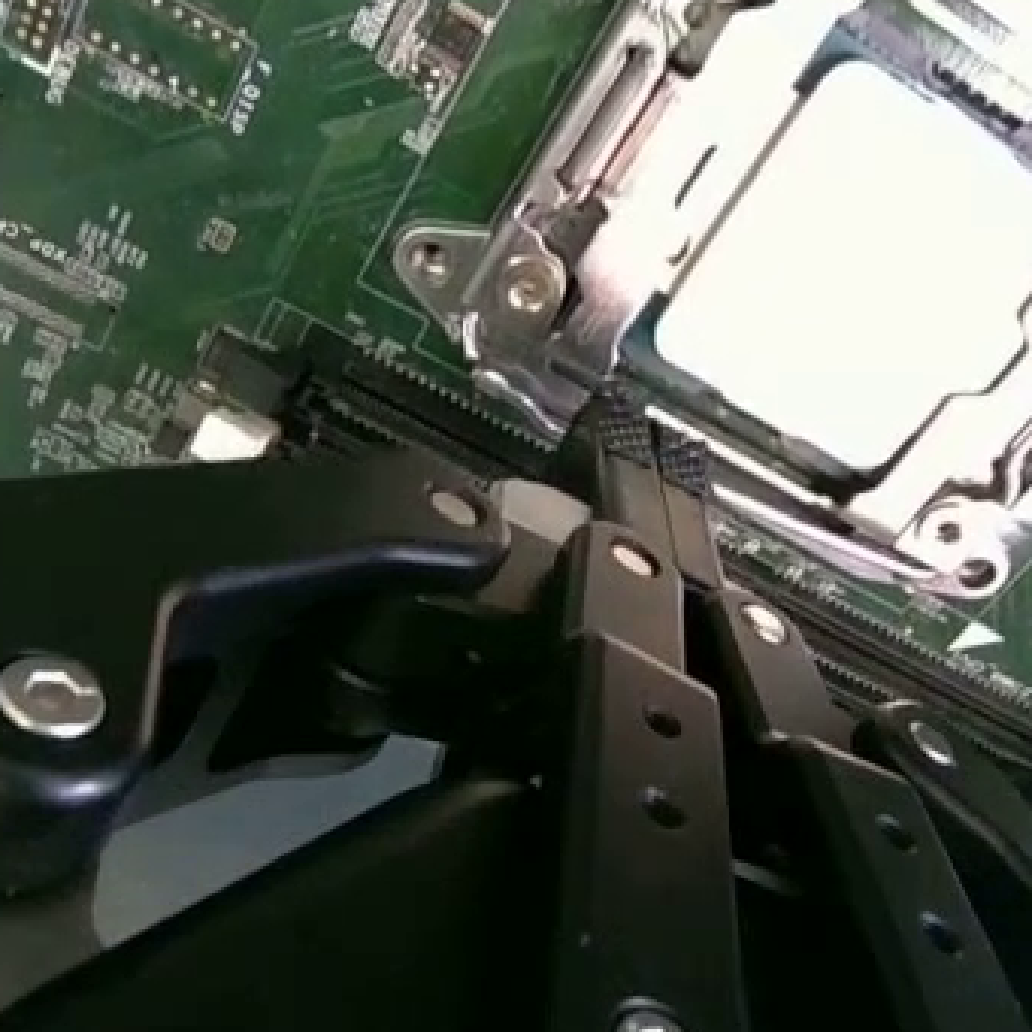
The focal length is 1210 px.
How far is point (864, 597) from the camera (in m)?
0.185
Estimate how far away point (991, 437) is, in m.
0.163
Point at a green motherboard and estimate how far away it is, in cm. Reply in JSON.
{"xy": [177, 113], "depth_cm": 14.9}
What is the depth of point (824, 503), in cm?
17.1
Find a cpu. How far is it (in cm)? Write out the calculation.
Position in the image: (876, 270)
Edges: (775, 426), (976, 124)
Size in pixels = √((976 - 775)² + (426 - 124)²) = 363 px
Actual size ≈ 4.4 cm
Depth = focal length · actual size / size in pixels = 1210 · 4.4 / 363 = 14.7 cm
